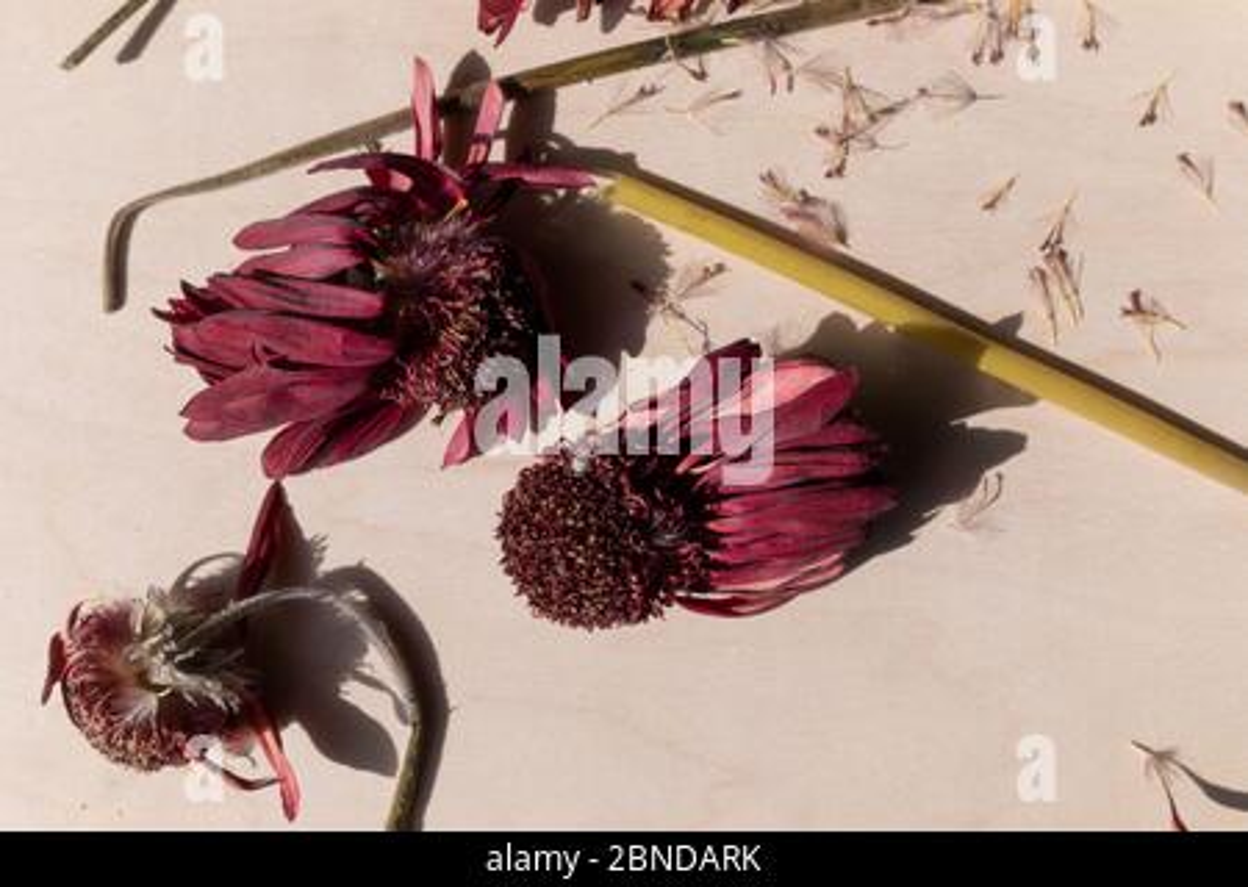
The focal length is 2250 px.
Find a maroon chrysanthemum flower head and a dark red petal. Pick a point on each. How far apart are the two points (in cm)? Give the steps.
Maroon chrysanthemum flower head: at (370, 300), depth ≈ 30.4 cm
Dark red petal: at (281, 339), depth ≈ 30.6 cm
Offset in the image plane ≈ 1.3 cm
Depth offset = 30.6 - 30.4 = 0.2 cm
Total distance = sqrt(offset in the image plane^2 + depth offset^2) = sqrt(1.3^2 + 0.2^2) = 1.3 cm
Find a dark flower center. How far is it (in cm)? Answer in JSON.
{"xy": [603, 539], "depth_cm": 30.7}
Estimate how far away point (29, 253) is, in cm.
33.9
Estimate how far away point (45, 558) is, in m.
0.341
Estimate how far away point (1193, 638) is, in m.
0.318
